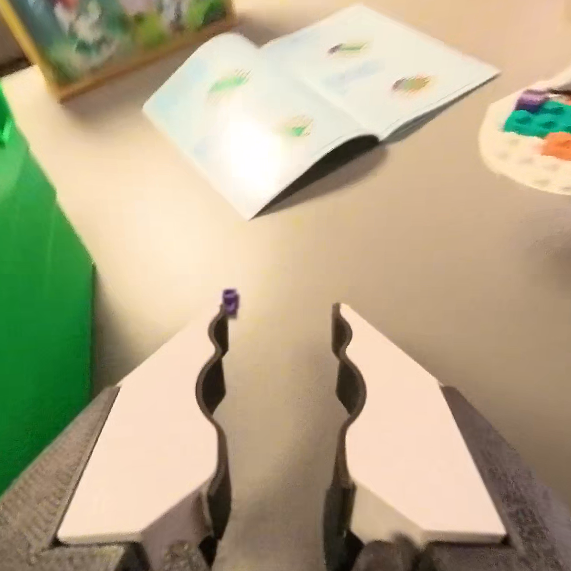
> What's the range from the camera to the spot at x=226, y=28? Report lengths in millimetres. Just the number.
424
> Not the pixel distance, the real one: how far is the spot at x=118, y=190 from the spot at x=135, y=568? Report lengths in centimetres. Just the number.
28.4
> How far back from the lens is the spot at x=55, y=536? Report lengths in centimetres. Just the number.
5.6
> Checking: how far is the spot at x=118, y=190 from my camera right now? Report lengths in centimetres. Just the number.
29.7
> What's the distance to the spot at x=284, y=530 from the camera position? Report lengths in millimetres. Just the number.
153
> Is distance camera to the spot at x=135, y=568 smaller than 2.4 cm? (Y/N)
N
